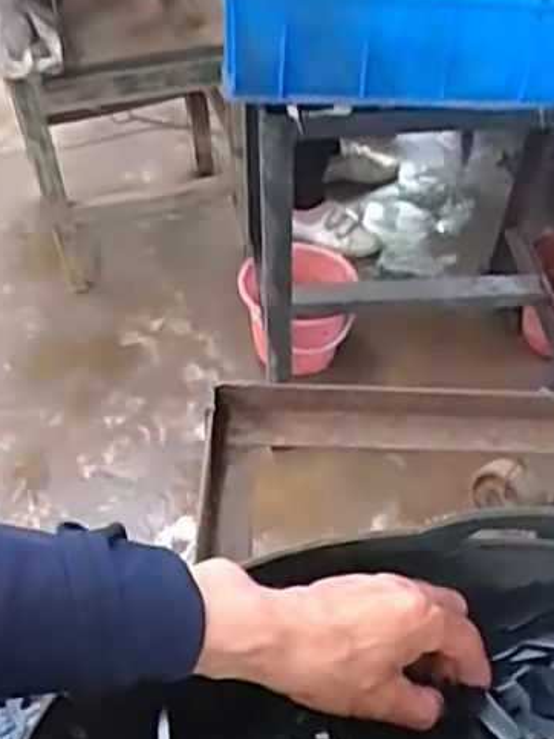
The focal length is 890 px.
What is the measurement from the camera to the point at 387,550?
499 millimetres

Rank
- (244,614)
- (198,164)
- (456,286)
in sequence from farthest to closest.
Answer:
1. (198,164)
2. (456,286)
3. (244,614)

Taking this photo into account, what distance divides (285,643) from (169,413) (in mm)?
1325

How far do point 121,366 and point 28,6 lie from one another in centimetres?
64.5

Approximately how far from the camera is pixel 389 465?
77.8cm

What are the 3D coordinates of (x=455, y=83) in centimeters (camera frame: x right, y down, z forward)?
(21.1, -33.0, 108.6)

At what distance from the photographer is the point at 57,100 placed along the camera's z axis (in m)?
1.627

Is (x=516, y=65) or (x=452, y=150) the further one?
(x=452, y=150)

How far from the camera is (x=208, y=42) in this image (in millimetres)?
1610

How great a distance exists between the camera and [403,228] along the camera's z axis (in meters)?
2.124

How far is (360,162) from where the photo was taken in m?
2.225

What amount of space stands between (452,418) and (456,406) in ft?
0.038

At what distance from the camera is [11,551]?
35.7 centimetres

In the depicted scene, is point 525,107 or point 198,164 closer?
point 525,107

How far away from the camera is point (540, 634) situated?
0.514m

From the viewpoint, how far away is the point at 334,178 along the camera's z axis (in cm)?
225.8

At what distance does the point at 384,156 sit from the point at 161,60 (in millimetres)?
767

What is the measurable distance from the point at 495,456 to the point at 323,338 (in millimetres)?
874

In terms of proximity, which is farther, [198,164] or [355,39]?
[198,164]

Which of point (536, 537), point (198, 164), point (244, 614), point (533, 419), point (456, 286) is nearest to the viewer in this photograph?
point (244, 614)

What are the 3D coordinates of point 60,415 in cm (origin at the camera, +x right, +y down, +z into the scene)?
(-40.3, 9.1, 169.6)

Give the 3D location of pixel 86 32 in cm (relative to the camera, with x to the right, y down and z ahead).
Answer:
(-33.3, -58.5, 170.0)

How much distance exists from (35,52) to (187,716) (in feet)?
4.346
